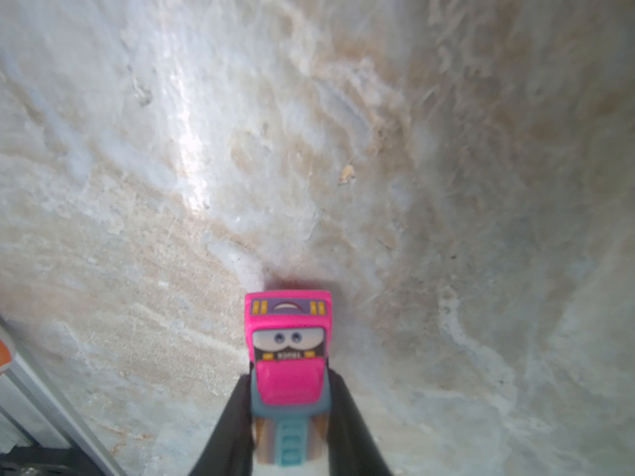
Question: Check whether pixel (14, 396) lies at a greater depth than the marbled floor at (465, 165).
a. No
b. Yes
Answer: b

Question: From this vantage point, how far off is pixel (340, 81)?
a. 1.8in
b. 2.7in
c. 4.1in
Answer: b

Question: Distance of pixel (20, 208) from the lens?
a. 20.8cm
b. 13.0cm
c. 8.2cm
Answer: c

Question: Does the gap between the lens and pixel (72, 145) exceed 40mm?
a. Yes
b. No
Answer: a

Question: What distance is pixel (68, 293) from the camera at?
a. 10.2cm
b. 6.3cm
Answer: a

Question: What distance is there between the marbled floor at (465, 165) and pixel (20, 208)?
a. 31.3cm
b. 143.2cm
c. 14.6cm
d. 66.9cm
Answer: c

